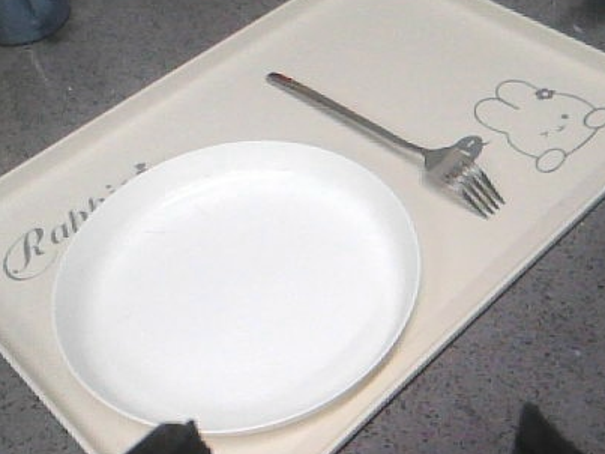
Find the true width of the round white plate at pixel <242, 281>. Give it in centimeters. Reply in plain English. roughly 18 centimetres
Estimate, in the real 3D scene, the distance from the round white plate at pixel <242, 281> to the blue cup at pixel <15, 11>. Give it in centimeters. Reply in plain English. roughly 28 centimetres
